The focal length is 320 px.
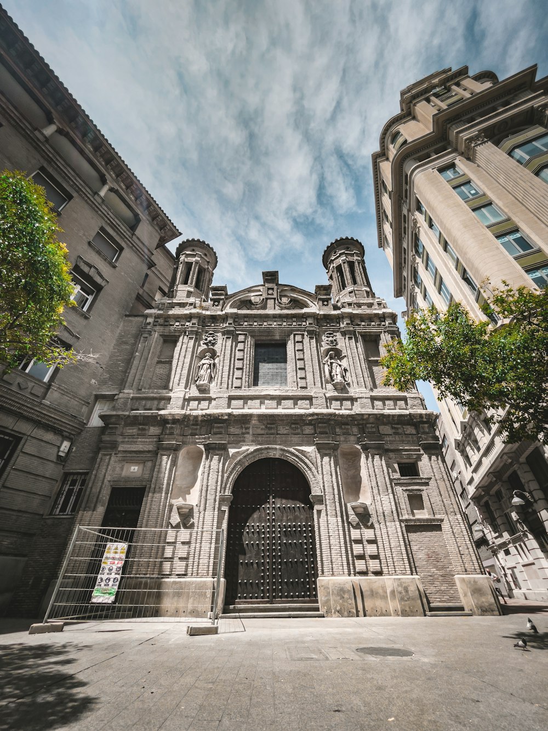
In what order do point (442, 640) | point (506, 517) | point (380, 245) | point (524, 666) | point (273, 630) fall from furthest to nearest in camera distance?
point (380, 245) → point (506, 517) → point (273, 630) → point (442, 640) → point (524, 666)

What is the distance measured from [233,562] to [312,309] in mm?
12460

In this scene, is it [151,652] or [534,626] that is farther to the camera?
[534,626]

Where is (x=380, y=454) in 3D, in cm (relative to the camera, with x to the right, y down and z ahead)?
(418, 350, 1245)

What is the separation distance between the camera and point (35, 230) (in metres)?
8.58

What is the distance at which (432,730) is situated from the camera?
2324 millimetres

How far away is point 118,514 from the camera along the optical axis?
37.6 ft

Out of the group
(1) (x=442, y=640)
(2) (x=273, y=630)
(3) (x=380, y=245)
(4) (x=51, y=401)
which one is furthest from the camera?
(3) (x=380, y=245)

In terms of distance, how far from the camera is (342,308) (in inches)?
693

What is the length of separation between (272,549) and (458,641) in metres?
6.64

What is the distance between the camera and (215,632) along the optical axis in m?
6.21

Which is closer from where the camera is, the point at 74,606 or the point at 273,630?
the point at 273,630

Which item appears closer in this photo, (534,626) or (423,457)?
(534,626)

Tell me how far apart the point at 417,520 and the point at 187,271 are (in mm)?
18467

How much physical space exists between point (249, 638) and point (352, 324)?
46.6 ft

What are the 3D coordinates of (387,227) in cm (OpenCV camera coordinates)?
(1219, -1488, 3403)

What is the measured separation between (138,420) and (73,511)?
12.5 ft

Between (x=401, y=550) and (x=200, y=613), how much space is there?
21.9 feet

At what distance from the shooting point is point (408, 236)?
27.9 m

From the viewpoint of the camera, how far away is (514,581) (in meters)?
21.2

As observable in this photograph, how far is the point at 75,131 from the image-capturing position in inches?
694

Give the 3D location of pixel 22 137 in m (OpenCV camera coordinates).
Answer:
(-11.69, -10.55, 14.66)

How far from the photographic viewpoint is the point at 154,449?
1259 cm
